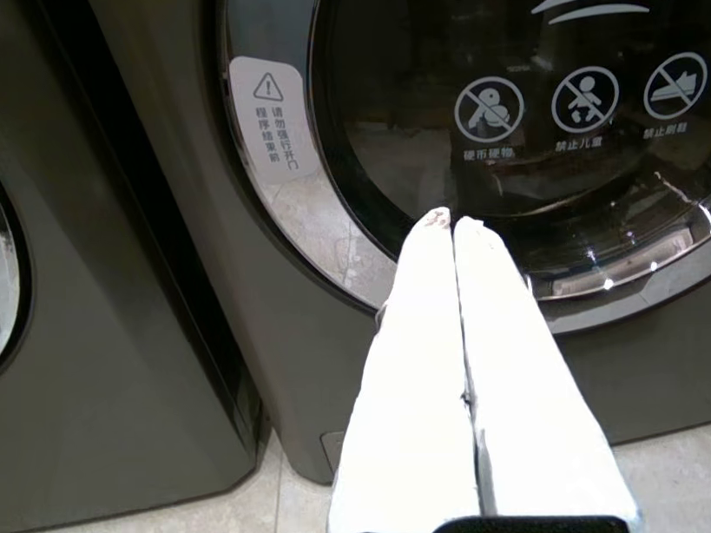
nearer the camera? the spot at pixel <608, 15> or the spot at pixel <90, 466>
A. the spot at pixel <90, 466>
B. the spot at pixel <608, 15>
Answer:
B
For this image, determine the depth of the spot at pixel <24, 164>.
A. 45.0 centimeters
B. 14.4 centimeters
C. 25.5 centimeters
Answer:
A
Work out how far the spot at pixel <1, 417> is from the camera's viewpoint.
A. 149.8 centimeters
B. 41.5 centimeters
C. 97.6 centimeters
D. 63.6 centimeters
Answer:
D
